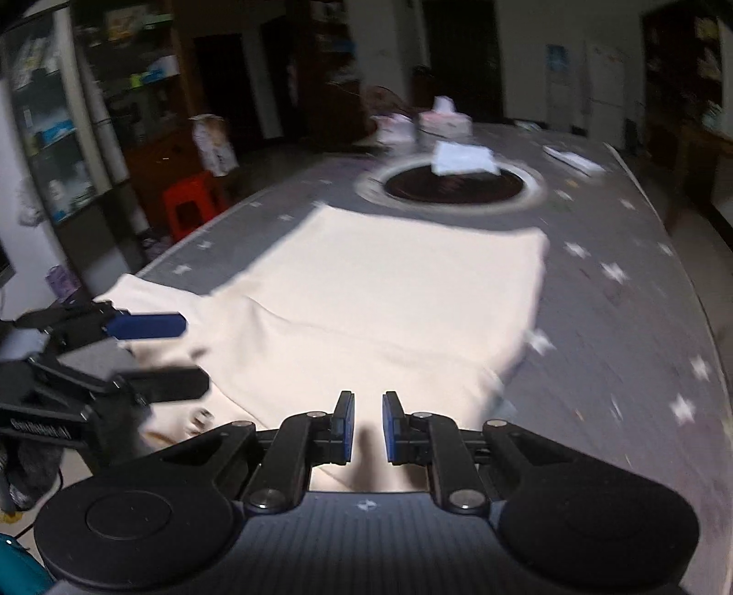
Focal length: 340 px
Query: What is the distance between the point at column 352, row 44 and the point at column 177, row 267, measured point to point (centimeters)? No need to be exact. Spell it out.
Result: four hundred thirty-nine centimetres
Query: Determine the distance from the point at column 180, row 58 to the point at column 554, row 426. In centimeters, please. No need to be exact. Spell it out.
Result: two hundred eighty centimetres
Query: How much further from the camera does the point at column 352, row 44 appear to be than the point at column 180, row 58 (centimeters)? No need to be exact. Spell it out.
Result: one hundred sixty-four centimetres
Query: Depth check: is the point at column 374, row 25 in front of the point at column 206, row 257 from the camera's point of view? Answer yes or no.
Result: no
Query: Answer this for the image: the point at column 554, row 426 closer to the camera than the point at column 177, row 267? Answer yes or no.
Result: yes
